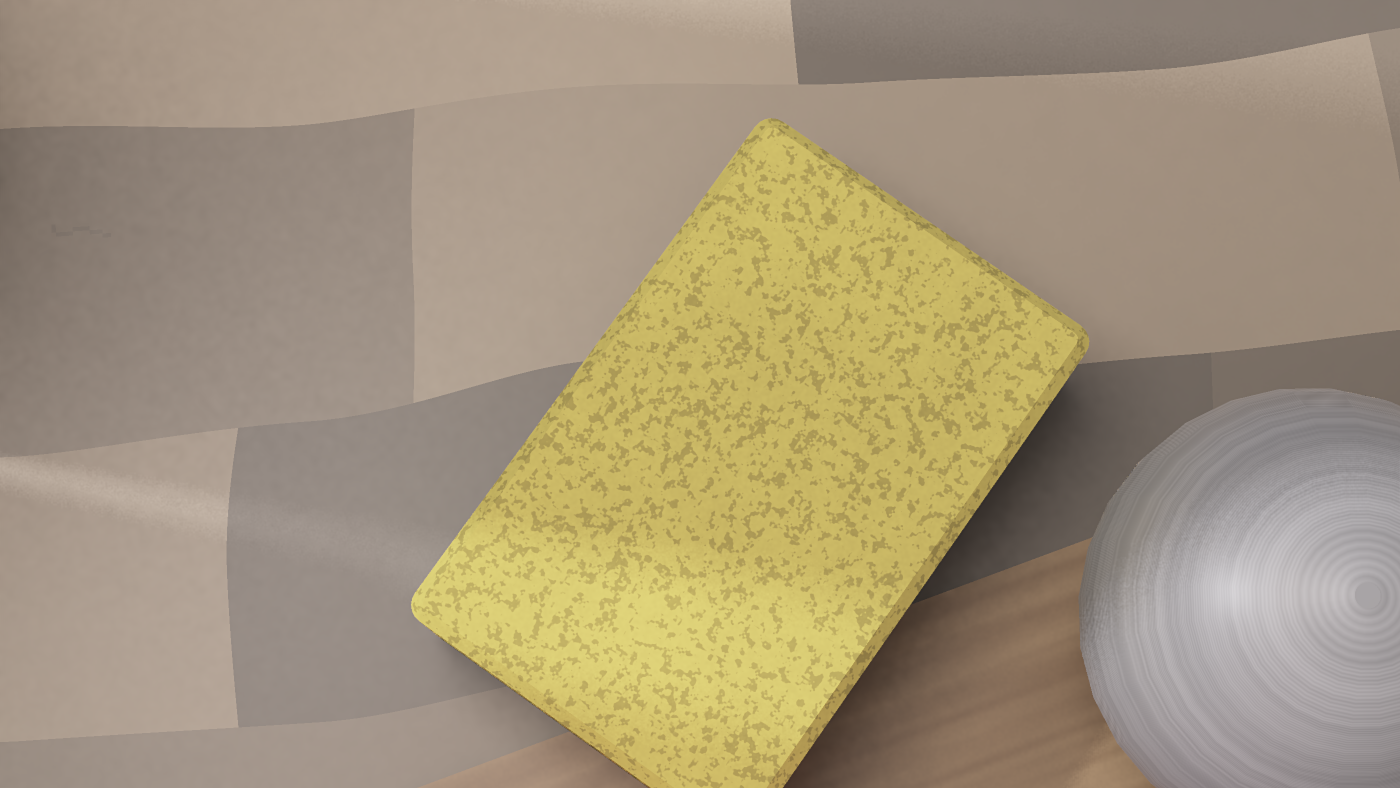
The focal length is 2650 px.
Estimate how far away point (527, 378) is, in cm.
44.8
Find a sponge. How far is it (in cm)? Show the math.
Position in the image: (750, 473)
Opposite edges: (570, 730), (927, 221)
Apparent size = √((927 − 570)² + (730 − 221)²) = 622 px
Actual size ≈ 9.6 cm
Depth = focal length × actual size / apparent size = 2650 × 9.6 / 622 = 40.9 cm
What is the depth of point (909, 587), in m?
0.402
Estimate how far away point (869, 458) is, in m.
0.405
